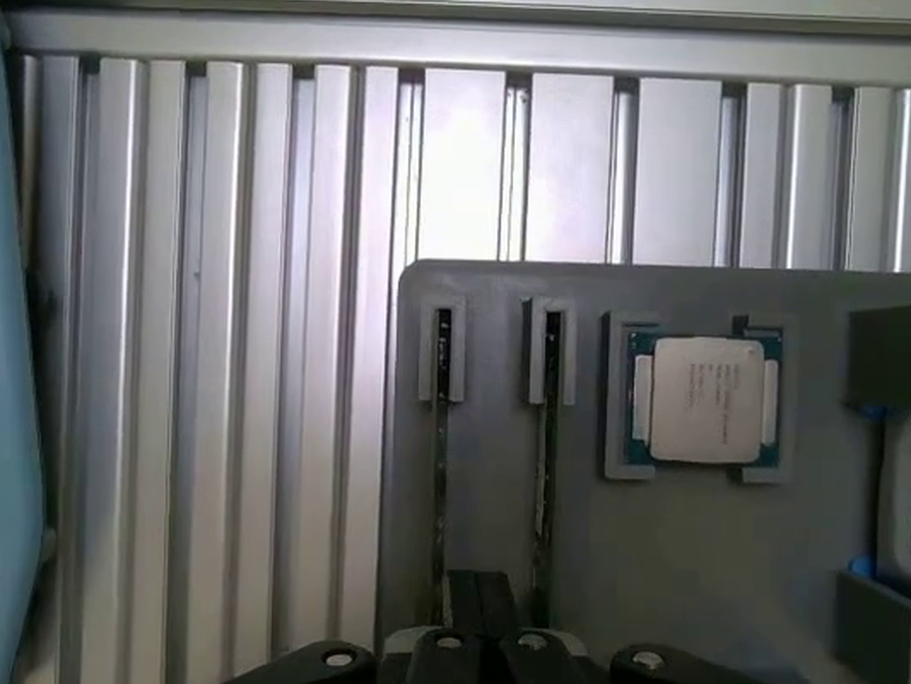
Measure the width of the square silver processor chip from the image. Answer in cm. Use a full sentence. In reality, the square silver processor chip is 4 cm wide.
